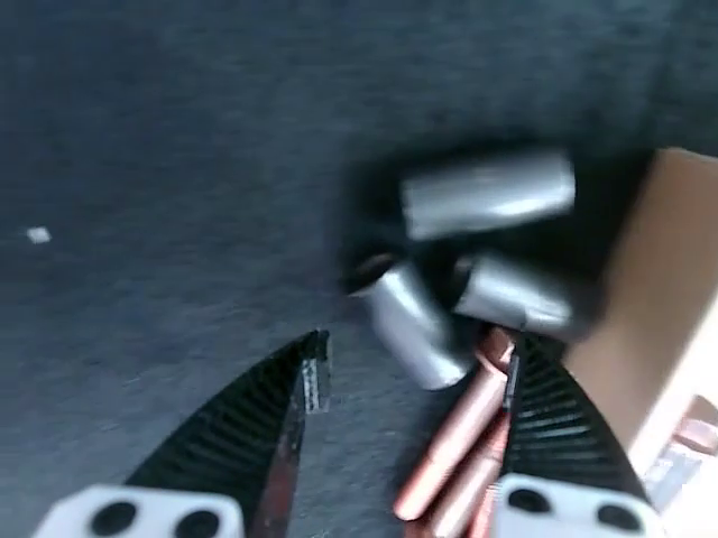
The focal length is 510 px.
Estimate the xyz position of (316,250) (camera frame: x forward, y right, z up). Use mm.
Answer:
(138, -10, 3)

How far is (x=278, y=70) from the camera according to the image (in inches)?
4.62

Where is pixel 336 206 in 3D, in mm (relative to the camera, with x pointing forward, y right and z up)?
(133, -5, 14)

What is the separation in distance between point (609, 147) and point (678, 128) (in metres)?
0.018

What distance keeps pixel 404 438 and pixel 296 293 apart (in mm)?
66

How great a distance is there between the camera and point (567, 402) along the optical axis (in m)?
0.098

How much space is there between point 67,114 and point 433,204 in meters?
0.088

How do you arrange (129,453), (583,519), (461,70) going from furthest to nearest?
(129,453)
(461,70)
(583,519)

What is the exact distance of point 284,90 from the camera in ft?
0.392

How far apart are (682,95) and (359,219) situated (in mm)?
87

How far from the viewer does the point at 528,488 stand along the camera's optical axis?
0.079 meters

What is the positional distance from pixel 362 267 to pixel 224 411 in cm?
5.6

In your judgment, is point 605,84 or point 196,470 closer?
point 196,470

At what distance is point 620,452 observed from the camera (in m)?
0.087

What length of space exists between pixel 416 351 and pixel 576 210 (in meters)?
0.058

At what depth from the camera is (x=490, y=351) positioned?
0.475ft

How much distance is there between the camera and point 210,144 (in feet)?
0.404

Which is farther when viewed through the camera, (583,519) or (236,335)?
(236,335)

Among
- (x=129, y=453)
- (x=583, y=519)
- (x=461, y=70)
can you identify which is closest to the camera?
(x=583, y=519)

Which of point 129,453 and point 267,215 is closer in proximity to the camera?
point 267,215

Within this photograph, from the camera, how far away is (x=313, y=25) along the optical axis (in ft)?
0.375

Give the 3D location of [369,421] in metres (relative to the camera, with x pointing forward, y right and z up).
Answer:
(0.166, 0.005, -0.052)

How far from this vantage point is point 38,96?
0.116 metres
